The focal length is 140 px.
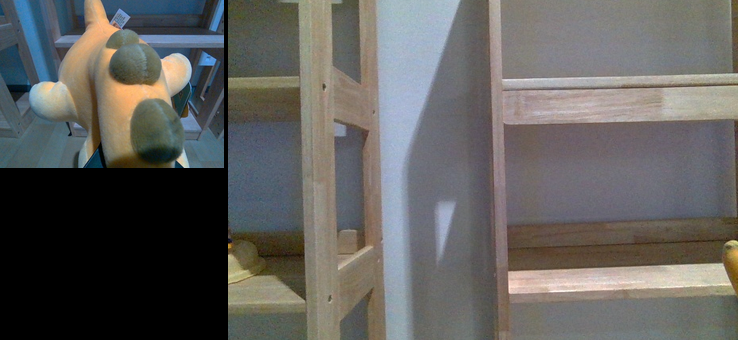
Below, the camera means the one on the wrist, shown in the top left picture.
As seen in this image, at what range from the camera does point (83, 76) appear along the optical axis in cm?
11.7

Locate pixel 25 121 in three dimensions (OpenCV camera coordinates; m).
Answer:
(-0.502, 0.207, 0.799)

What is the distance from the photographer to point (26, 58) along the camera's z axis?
2.536 ft

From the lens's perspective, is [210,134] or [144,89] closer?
[144,89]

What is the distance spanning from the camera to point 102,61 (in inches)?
2.89

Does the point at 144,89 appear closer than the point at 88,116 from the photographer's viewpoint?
Yes

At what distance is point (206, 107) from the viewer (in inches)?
27.07

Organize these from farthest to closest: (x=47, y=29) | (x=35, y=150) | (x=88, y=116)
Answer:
(x=35, y=150) → (x=47, y=29) → (x=88, y=116)

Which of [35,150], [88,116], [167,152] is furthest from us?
[35,150]

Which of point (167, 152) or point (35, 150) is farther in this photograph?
point (35, 150)

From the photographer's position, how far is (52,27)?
18.05 inches

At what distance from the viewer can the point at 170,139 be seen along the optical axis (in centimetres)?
4.6

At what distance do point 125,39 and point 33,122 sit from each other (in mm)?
915

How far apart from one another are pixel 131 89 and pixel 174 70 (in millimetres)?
107

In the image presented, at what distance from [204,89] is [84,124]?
88.6cm

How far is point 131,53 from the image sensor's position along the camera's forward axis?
2.35 inches

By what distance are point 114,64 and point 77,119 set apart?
0.096 m

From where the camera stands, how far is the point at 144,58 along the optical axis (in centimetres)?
5.9

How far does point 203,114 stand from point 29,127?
94.2 cm

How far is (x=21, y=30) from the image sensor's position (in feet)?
2.235

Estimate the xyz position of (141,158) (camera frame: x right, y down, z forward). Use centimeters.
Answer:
(1.1, 2.6, 5.0)

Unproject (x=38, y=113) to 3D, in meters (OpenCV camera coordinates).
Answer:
(-0.075, 0.029, 0.142)

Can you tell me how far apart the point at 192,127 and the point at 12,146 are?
91.5cm
